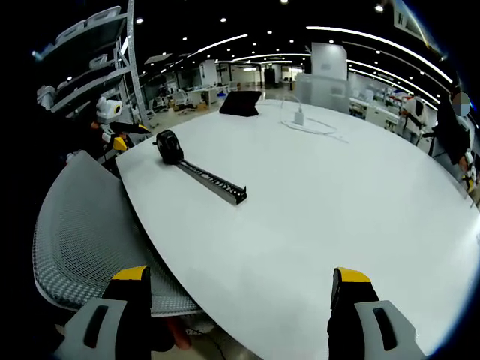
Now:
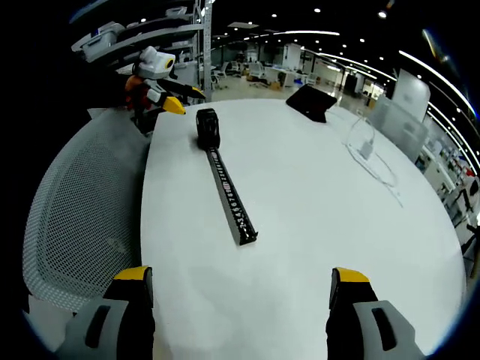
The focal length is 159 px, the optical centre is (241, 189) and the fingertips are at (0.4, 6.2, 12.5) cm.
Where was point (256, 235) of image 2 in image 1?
[245, 191]
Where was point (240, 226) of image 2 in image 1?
[230, 191]
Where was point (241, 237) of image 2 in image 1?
[236, 197]
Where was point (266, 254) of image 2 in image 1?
[259, 207]
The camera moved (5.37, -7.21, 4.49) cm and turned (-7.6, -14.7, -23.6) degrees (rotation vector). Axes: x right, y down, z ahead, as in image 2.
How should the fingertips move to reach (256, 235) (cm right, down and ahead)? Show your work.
In image 1: (245, 191)
Lens distortion: small
With the camera's turn undone = (245, 191) rotated by (7.6, 14.7, 23.6) degrees = (289, 180)
Parallax in y = 180 - 235 = -55 px
Pixels from centre = 180 - 189 = -9 px
Depth = (focal length · move down - pixels from centre · move ahead) / parallax = (159 · (-7.21) - (-9) · 4.49) / (-55) = (-1146.39 - (-40.41)) / (-55) = -1105.98 / (-55) = 20.1 cm
Right of the camera ≈ 1.9 cm
Down from the camera ≈ 6.0 cm
Offset = (right, down, depth) - fingertips = (1.9, 6.0, 20.1) - (0.4, 6.2, 12.5) = (1.5, -0.2, 7.6) cm
Between the fingers? no
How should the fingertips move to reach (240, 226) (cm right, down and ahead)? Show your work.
In image 1: (230, 191)
Lens distortion: small
With the camera's turn undone = (230, 191) rotated by (7.6, 14.7, 23.6) degrees = (275, 174)
Parallax in y = 174 - 226 = -52 px
Pixels from centre = 174 - 189 = -15 px
Depth = (focal length · move down - pixels from centre · move ahead) / parallax = (159 · (-7.21) - (-15) · 4.49) / (-52) = (-1146.39 - (-67.35)) / (-52) = -1079.04 / (-52) = 20.8 cm
Right of the camera = (x - centre x) · depth / focal length = (240 - 241) · 20.8 / 159 = -0.1 cm
Down from the camera = (y - centre y) · depth / focal length = (226 - 189) · 20.8 / 159 = 4.8 cm
Offset = (right, down, depth) - fingertips = (-0.1, 4.8, 20.8) - (0.4, 6.2, 12.5) = (-0.5, -1.4, 8.3) cm
Between the fingers? no
